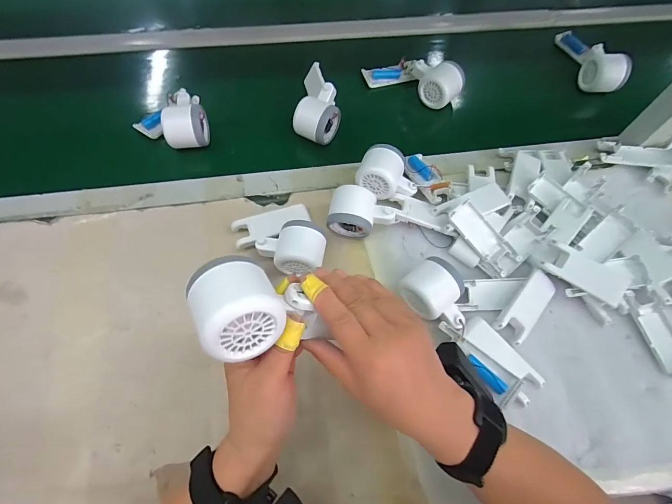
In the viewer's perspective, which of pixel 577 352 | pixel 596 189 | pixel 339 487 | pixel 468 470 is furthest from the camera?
pixel 596 189

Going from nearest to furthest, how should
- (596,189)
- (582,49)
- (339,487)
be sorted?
1. (339,487)
2. (596,189)
3. (582,49)

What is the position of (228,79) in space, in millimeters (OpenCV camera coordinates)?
(-204, -326, 669)

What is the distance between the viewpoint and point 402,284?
41.6 centimetres

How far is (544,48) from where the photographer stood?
2.116 feet

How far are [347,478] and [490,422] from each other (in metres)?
0.175

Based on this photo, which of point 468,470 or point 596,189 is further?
point 596,189

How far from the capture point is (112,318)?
1.362 feet

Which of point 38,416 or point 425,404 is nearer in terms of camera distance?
point 425,404

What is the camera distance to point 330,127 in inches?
21.05

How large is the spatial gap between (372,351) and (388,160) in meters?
0.295

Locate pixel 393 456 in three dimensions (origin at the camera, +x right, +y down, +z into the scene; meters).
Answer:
(0.061, 0.213, 0.370)

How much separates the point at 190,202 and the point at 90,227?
0.129 metres

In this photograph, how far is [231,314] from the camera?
0.222m

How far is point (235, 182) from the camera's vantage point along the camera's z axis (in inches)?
20.05

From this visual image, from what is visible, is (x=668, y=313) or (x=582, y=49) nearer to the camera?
(x=668, y=313)

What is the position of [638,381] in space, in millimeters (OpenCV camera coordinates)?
(347, 148, 406)

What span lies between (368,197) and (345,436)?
0.277m

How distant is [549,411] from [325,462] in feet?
0.825

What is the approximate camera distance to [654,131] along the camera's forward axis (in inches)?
19.45

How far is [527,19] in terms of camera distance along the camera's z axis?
2.196 ft

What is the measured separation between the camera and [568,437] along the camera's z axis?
38.3cm

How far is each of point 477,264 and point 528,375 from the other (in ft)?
0.460
